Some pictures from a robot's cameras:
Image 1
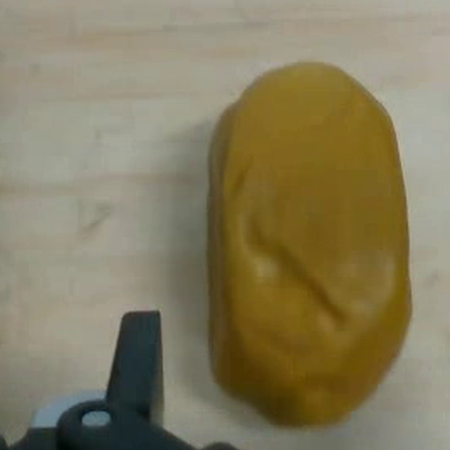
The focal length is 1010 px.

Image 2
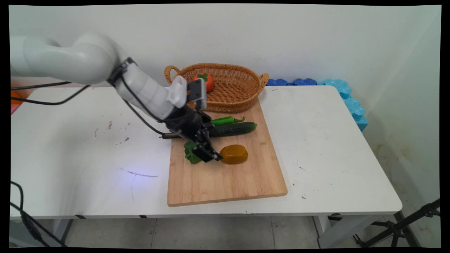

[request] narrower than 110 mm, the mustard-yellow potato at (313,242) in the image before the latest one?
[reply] Yes.
